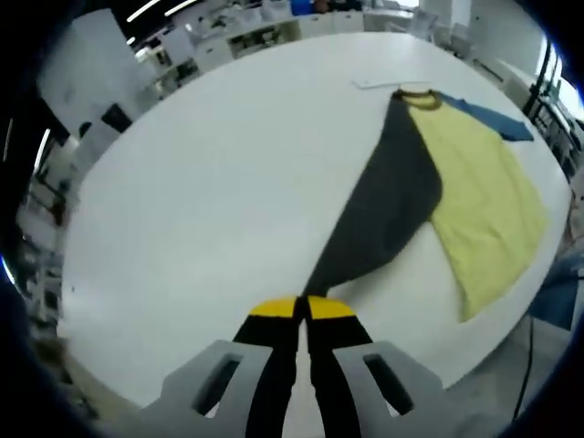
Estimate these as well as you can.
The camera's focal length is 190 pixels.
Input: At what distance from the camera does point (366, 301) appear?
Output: 7.7 in
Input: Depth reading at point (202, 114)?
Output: 17.5 in
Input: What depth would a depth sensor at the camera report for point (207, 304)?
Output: 8.9 in
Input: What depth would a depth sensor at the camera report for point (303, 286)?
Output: 8.6 in
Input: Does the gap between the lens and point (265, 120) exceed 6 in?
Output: Yes
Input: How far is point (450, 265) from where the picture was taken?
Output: 7.4 in
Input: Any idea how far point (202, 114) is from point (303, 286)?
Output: 20.2 in
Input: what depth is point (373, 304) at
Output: 7.6 in
